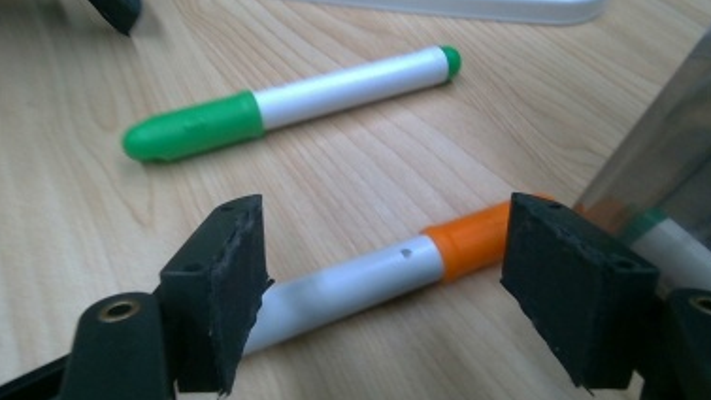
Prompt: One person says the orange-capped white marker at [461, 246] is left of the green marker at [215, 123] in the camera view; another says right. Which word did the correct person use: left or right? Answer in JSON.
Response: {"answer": "right"}

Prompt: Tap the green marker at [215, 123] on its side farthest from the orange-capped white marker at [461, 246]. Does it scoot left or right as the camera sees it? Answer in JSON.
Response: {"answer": "right"}

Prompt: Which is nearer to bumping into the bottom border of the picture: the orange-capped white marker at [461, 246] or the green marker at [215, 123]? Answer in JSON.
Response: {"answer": "the orange-capped white marker"}

